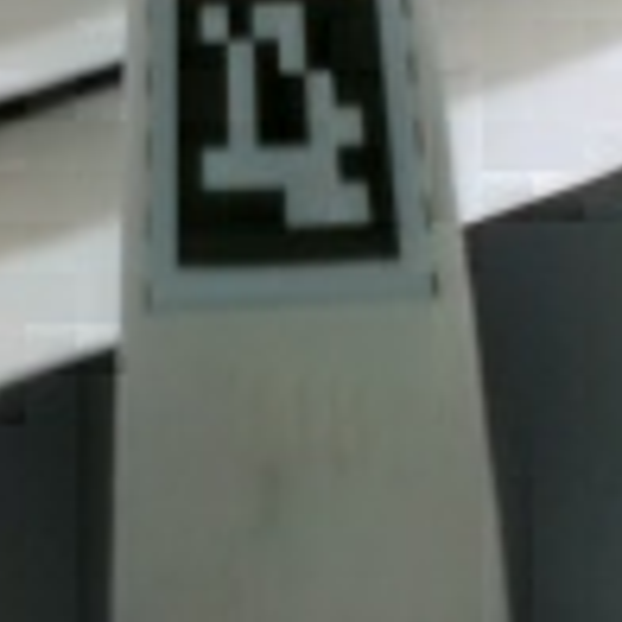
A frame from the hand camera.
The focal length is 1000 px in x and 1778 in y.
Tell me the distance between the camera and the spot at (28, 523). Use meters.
0.293

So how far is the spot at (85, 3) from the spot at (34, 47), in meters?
0.012

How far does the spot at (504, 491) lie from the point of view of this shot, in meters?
0.314

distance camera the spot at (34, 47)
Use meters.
0.202

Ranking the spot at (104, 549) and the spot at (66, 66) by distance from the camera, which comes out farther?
spot at (104, 549)

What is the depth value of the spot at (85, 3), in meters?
0.204

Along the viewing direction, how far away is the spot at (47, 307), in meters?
0.224

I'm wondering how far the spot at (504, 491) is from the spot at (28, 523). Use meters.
0.144

